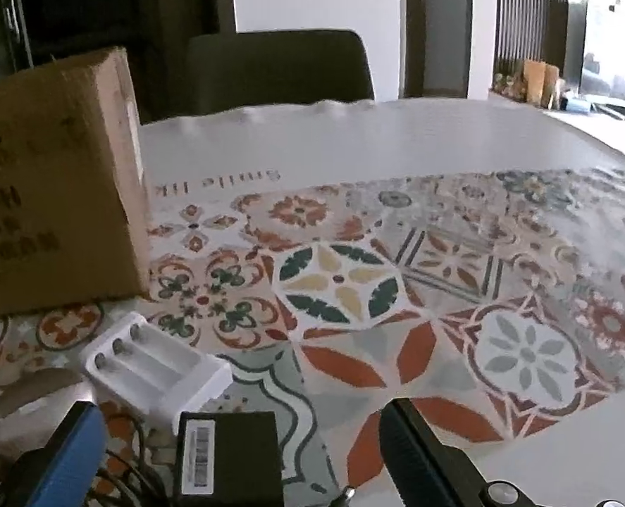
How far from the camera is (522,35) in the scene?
2.332 meters

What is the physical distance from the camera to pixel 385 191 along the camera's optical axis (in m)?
0.403

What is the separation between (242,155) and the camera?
0.476m

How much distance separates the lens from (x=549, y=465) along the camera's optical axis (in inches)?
6.84

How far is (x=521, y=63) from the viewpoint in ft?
8.007

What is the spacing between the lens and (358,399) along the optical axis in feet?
0.688

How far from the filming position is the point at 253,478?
0.142 m

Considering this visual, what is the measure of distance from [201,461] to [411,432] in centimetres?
9.0

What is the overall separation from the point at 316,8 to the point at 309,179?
3.845 feet

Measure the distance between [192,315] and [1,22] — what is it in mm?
1526

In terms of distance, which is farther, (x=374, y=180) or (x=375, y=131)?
(x=375, y=131)

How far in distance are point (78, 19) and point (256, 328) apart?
153.0 cm

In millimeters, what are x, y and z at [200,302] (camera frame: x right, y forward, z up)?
(-71, 268, -31)

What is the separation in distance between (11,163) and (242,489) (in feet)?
0.658

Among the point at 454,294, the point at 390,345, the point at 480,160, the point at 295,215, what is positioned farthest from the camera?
the point at 480,160

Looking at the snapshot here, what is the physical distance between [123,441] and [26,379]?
60 mm

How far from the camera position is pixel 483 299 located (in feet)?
0.909

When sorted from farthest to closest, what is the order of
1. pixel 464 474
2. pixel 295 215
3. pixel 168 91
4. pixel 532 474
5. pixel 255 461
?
pixel 168 91
pixel 295 215
pixel 532 474
pixel 255 461
pixel 464 474

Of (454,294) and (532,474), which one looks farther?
(454,294)

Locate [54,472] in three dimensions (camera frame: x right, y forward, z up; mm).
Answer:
(-51, 69, -45)

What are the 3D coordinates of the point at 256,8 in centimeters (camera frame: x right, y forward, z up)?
(-15.1, 125.2, 80.6)

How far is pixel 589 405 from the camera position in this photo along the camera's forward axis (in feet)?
0.664

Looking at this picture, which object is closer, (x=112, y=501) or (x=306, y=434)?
(x=112, y=501)
